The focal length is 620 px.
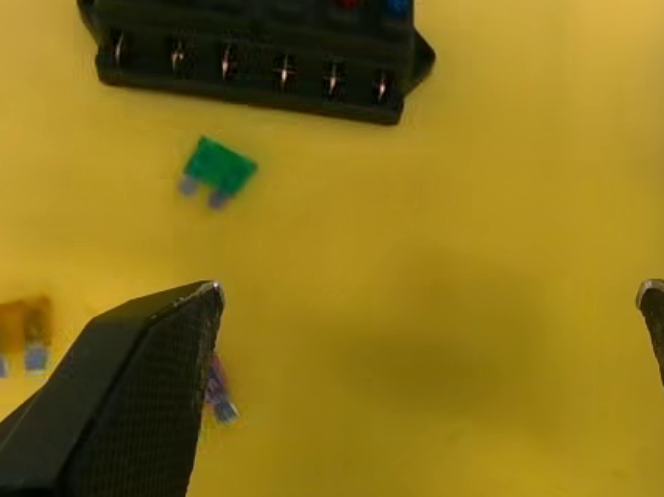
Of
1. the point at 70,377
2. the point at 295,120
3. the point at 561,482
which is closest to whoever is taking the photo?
the point at 70,377

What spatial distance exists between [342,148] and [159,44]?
61 mm

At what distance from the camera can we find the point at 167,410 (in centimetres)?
7.9

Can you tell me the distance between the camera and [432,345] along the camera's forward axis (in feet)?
0.543

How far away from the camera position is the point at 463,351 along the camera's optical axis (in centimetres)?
16.5

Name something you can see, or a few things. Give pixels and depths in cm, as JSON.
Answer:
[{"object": "green fuse", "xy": [218, 167], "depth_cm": 17.9}, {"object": "amber fuse", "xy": [8, 332], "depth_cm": 15.8}]

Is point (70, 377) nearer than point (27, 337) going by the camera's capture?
Yes

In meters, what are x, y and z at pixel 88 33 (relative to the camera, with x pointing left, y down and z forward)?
(0.079, -0.070, 0.203)

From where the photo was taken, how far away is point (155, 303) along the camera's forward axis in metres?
0.087

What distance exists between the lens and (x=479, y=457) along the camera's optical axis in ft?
0.504

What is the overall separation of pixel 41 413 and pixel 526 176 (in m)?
0.164

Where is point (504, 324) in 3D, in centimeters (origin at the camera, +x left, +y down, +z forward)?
(-4.9, 2.1, 17.0)

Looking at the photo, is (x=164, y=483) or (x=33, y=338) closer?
(x=164, y=483)

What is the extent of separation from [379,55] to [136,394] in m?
0.133

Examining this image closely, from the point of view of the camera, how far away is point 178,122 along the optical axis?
0.191 metres

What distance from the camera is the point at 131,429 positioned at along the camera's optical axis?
0.068m

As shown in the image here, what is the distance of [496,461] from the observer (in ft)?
0.503

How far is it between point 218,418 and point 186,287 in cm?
6.5
